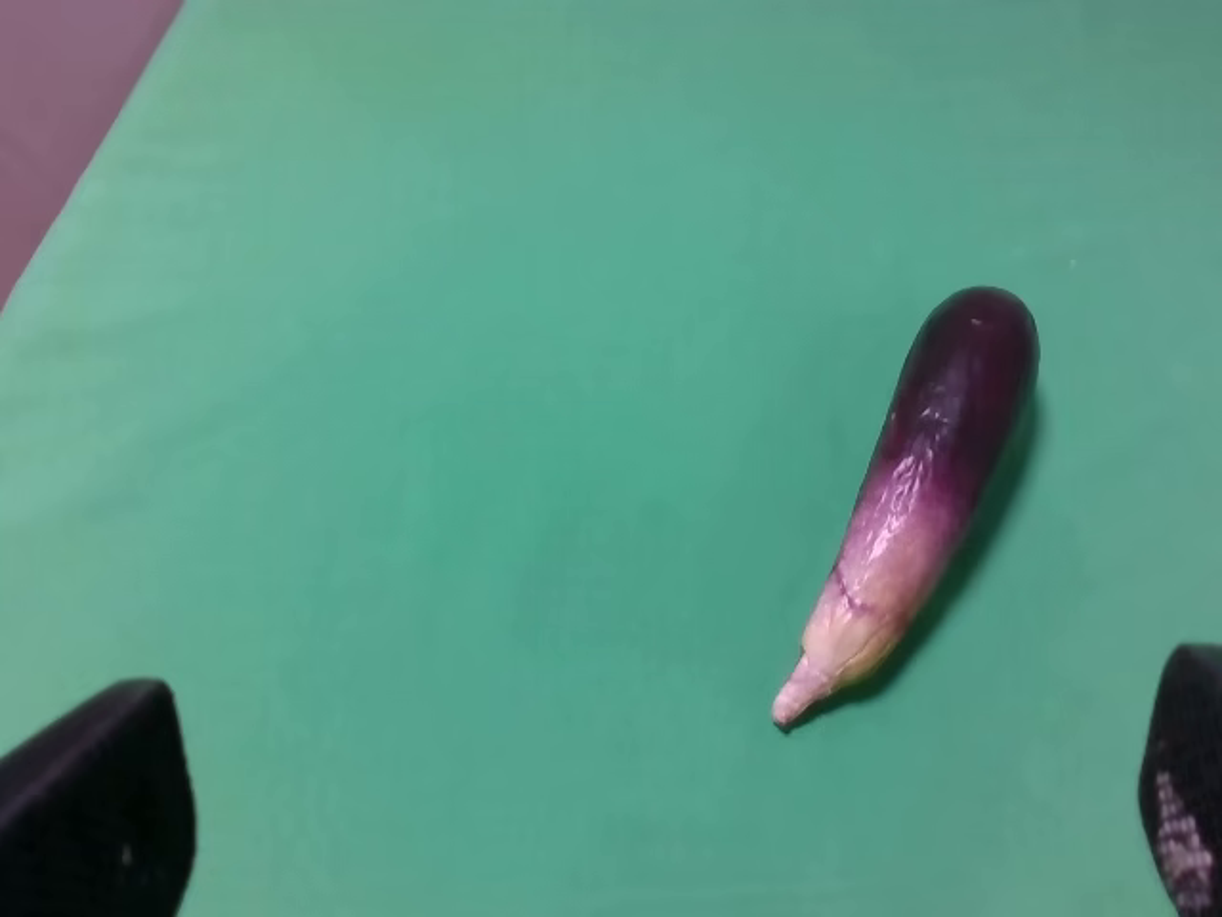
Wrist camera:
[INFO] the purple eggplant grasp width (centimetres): 3.4
